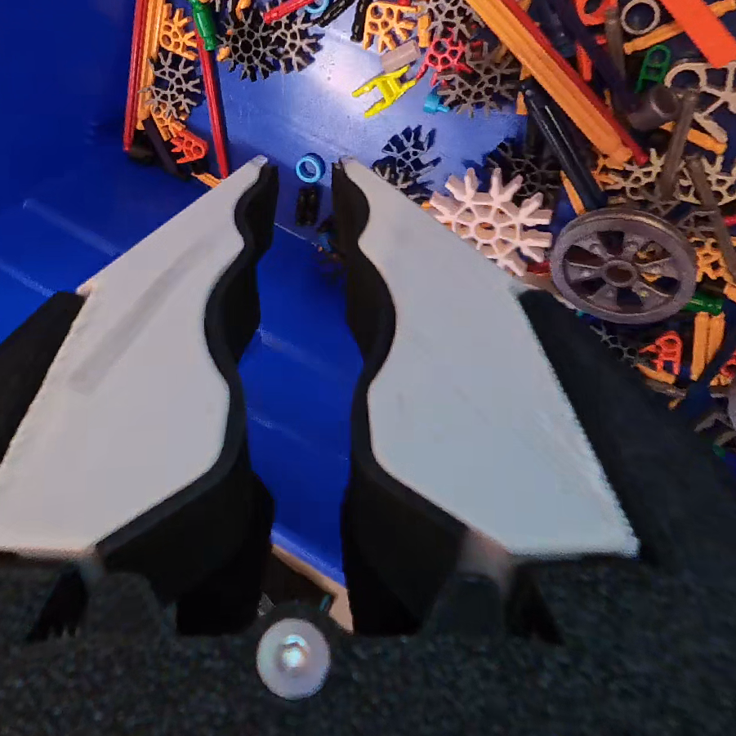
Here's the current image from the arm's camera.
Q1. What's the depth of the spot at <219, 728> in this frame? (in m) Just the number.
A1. 0.053

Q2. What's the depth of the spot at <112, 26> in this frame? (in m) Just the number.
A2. 0.188

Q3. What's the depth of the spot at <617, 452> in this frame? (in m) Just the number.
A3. 0.078

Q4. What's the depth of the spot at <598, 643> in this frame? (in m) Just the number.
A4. 0.064

